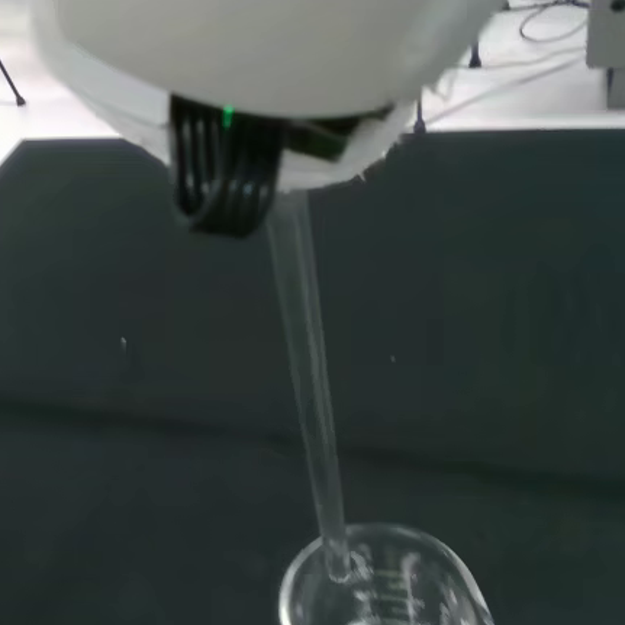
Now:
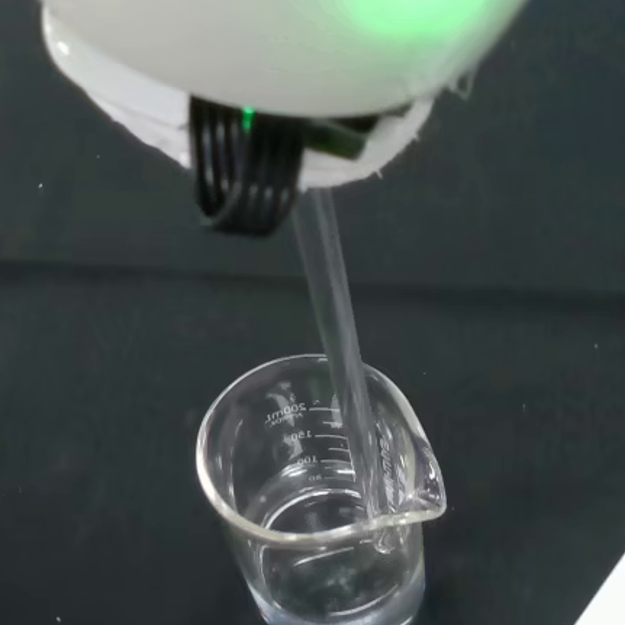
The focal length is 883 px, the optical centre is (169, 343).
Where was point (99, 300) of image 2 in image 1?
[175, 451]
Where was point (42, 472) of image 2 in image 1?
[119, 608]
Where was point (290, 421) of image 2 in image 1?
[366, 580]
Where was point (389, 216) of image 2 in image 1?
[442, 396]
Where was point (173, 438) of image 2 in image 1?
[241, 586]
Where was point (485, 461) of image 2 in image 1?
out of view
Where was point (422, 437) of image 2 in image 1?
[484, 606]
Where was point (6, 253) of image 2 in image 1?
[91, 400]
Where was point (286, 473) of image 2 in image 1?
out of view
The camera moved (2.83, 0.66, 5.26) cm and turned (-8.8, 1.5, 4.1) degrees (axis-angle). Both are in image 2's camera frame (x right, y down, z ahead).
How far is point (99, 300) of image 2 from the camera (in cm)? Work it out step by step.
Match in image 1: (175, 451)
Lens distortion: small
Without the rotation = (175, 451) rotated by (8.8, -1.5, -4.1) degrees = (155, 315)
Disparity in x = 155 - 99 = 56 px
Pixels from centre = 155 - 169 = -14 px
Depth = (focal length * move right - pixels from centre * move ahead) / disparity = (883 * 2.83 - (-14) * 5.26) / 56 = (2498.89 - (-73.64)) / 56 = 2572.53 / 56 = 45.9 cm
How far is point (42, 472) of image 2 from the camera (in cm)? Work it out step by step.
Match in image 1: (119, 608)
Lens distortion: small
Without the rotation = (119, 608) rotated by (8.8, -1.5, -4.1) degrees = (112, 470)
Disparity in x = 112 - 42 = 70 px
Pixels from centre = 112 - 169 = -57 px
Depth = (focal length * move right - pixels from centre * move ahead) / disparity = (883 * 2.83 - (-57) * 5.26) / 70 = (2498.89 - (-299.82)) / 70 = 2798.71 / 70 = 40.0 cm
